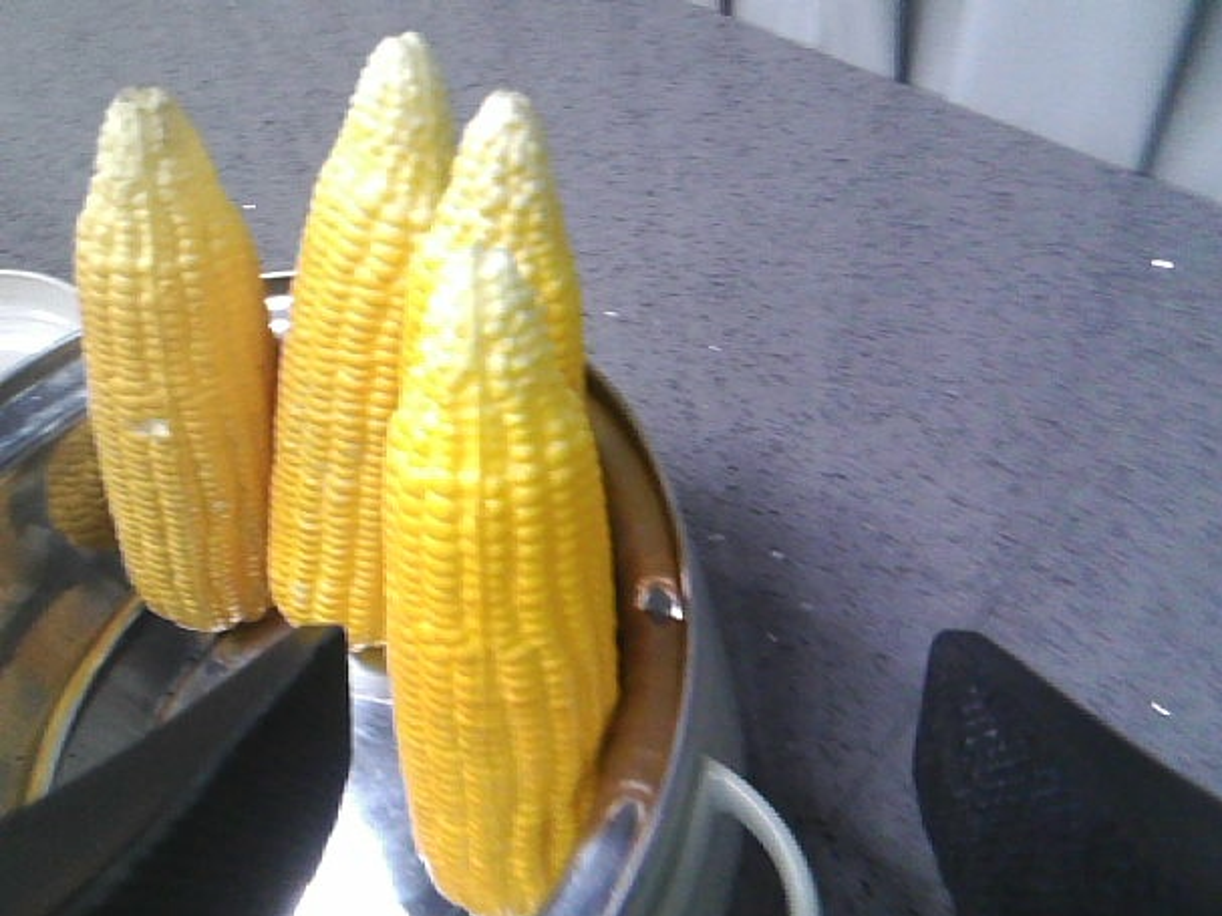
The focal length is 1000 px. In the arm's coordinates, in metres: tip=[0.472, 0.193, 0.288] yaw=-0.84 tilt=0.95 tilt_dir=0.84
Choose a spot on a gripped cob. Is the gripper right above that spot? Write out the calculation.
Gripped cob: pixel (168, 262)
Where the gripper would land: (706, 878)
Error right in the image ~ -0.117 m
Error up in the image ~ 0.122 m
Image right, in the arm's axes = (cos(yaw), sin(yaw)) = (cos(-0.84), sin(-0.84)) = (0.667, -0.745)
Image up, in the arm's axes = (-sin(yaw), cos(yaw)) = (0.745, 0.667)
Move = error right * image right + error up * image up = -0.117 * (0.667, -0.745) + 0.122 * (0.745, 0.667) = (0.013, 0.169) m
Goal = tip + move = (0.472, 0.193) + (0.013, 0.169) = (0.485, 0.362) m
Length of the move = sqrt(0.013**2 + 0.169**2) = 0.169 m
Lined up (within 0.02 m)? 0.169 >= 0.02, so no
